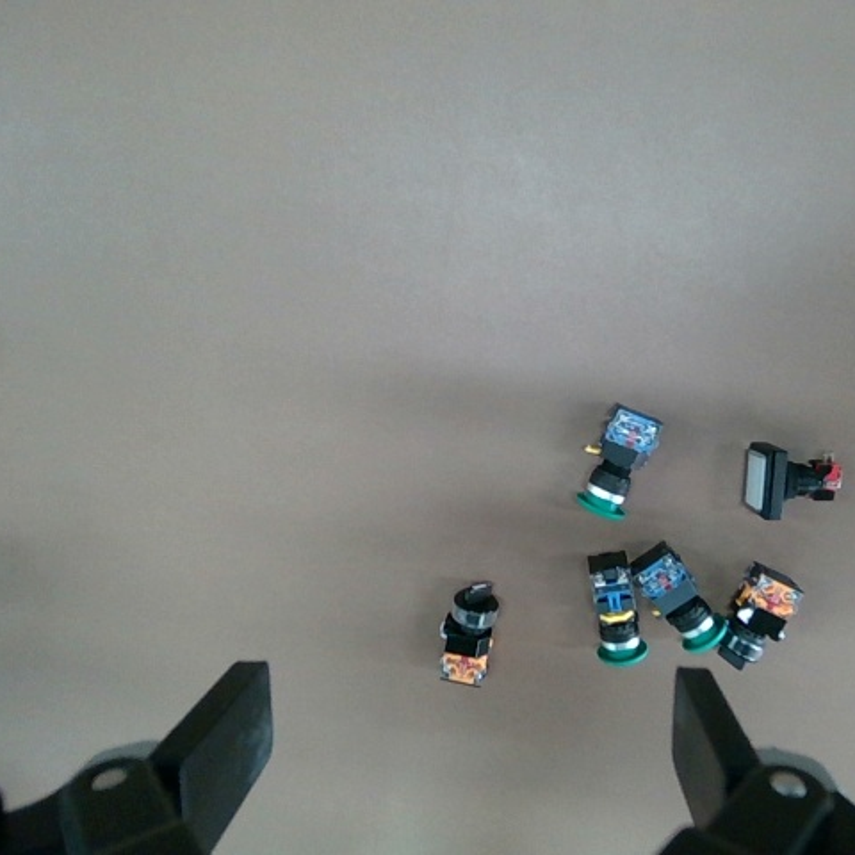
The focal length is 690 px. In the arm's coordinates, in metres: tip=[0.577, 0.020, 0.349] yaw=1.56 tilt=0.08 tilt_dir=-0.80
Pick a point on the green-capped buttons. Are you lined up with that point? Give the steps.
Green-capped buttons: at (613, 599)
Spot straight below the gripper: (533, 428)
Error right in the picture ≈ 0.058 m
Error up in the picture ≈ -0.121 m
Picture right, in the arm's axes = (cos(yaw), sin(yaw)) = (cos(1.56), sin(1.56)) = (0.011, 1.000)
Picture up, in the arm's axes = (-sin(yaw), cos(yaw)) = (-1.000, 0.011)
Move = error right × picture right + error up × picture up = 0.058 × (0.011, 1.000) + (-0.121) × (-1.000, 0.011) = (0.122, 0.057) m
Goal = tip + move = (0.577, 0.020) + (0.122, 0.057) = (0.699, 0.077) m
Distance to move = √(0.122² + 0.057²) = 0.135 m
Lined up (within 0.02 m)? 0.135 ≥ 0.02, so no
